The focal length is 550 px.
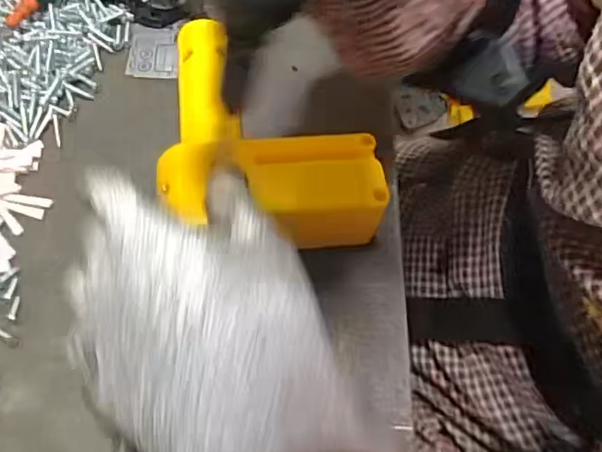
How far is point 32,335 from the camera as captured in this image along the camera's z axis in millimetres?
276

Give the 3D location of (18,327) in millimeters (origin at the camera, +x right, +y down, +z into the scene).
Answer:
(-143, 50, 276)

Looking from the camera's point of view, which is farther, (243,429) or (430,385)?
(430,385)

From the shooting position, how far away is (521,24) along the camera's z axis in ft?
1.001

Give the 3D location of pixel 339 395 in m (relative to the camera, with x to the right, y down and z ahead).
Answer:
(0.010, 0.047, 0.167)

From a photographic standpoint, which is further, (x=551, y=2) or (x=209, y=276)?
(x=551, y=2)

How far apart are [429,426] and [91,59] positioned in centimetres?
36.7

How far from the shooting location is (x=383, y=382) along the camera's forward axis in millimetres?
283

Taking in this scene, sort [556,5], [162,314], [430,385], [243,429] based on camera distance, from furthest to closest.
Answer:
[430,385], [556,5], [162,314], [243,429]

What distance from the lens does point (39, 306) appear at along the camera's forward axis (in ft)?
0.926

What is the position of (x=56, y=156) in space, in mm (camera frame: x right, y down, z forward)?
(-148, -42, 319)

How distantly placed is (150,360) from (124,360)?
1.4 cm

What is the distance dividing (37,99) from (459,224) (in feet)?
1.090

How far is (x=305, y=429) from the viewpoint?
15.9 centimetres

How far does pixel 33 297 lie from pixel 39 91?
0.430 ft

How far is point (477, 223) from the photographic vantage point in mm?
453

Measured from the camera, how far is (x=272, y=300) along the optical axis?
18.4 centimetres

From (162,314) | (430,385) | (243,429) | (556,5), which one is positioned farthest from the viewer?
(430,385)

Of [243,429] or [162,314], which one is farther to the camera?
[162,314]

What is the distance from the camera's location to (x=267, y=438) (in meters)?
0.158

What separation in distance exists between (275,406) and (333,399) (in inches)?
0.65

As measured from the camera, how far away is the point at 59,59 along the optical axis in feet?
1.106

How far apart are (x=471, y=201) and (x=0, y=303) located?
353 millimetres
